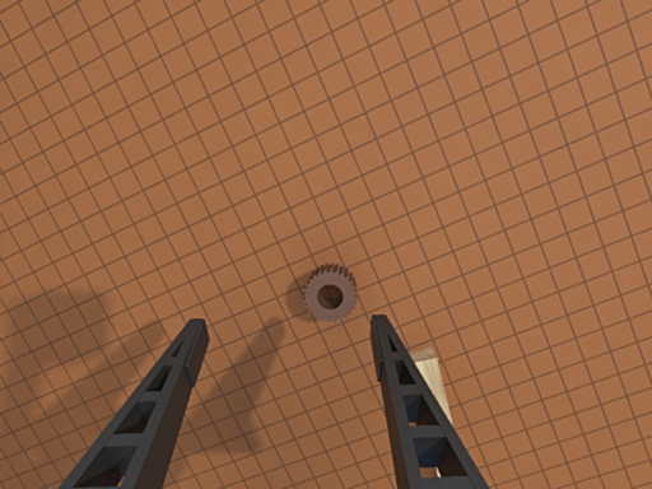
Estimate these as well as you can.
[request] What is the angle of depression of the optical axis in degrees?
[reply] 80
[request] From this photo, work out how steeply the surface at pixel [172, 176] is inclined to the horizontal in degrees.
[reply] 0
